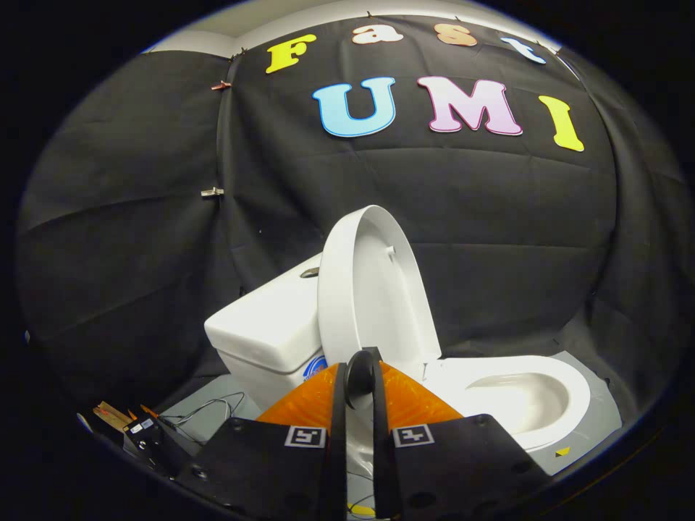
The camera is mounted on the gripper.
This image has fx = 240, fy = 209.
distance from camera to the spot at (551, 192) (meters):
0.581
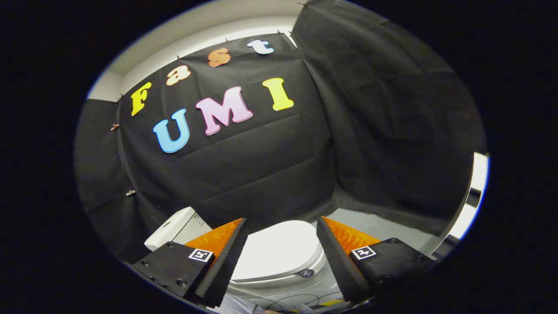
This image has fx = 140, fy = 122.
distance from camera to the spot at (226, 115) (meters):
0.887
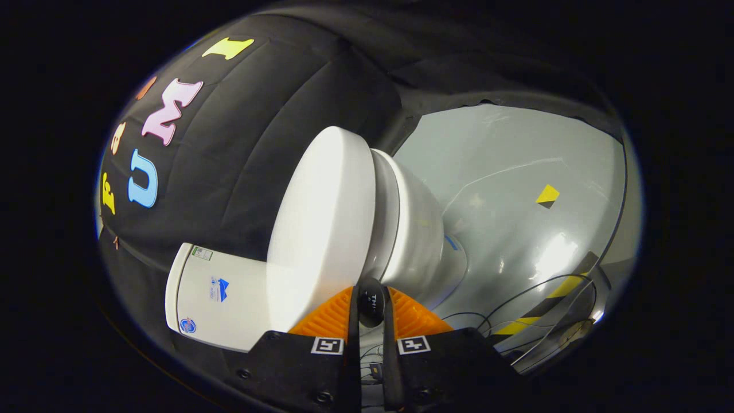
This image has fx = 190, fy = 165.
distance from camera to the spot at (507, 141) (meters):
0.345
